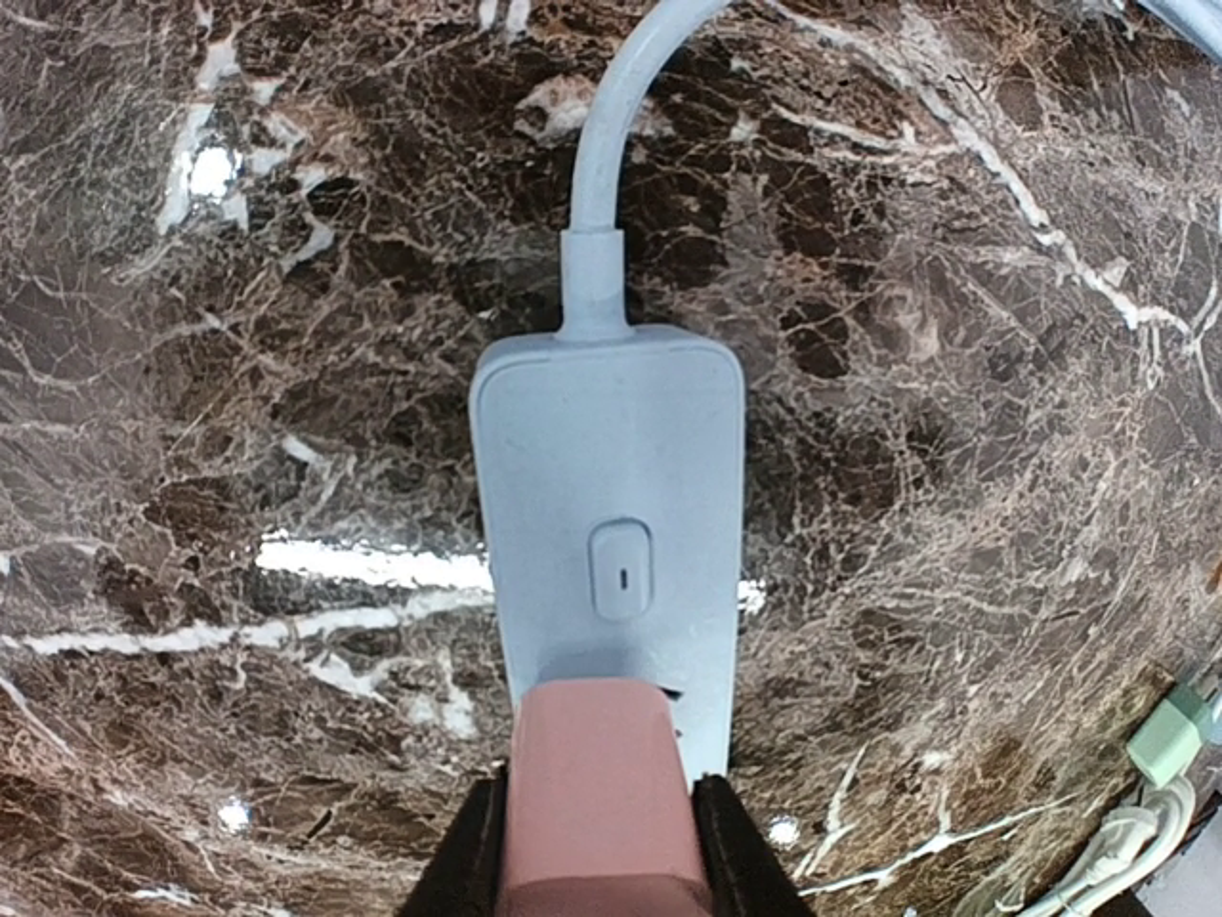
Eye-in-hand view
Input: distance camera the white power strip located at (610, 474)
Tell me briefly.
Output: Close to 10.3 centimetres.
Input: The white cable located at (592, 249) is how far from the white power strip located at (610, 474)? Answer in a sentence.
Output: I get 3.6 centimetres.
